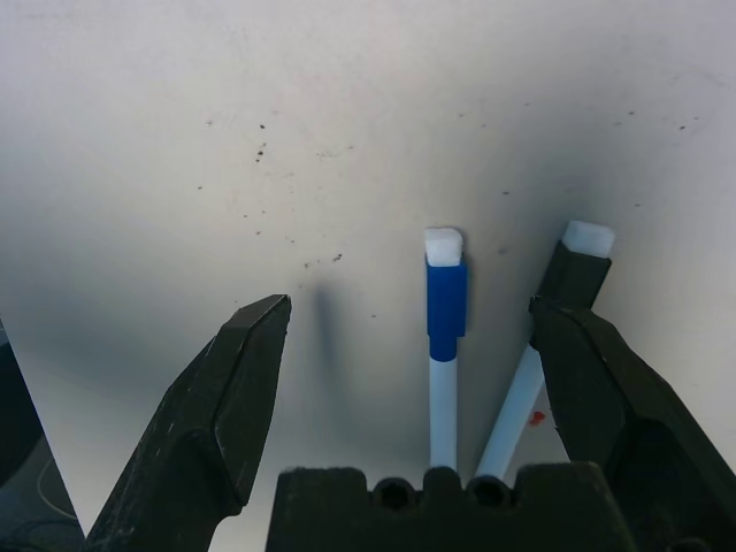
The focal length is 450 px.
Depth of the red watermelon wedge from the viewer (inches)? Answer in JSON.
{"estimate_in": null}

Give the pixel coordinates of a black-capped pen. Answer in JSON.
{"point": [574, 276]}

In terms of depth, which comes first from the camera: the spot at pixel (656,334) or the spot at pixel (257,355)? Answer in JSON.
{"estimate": "spot at pixel (257,355)"}

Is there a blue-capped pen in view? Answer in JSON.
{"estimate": true}

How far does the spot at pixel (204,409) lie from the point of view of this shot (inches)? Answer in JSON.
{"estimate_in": 3.1}

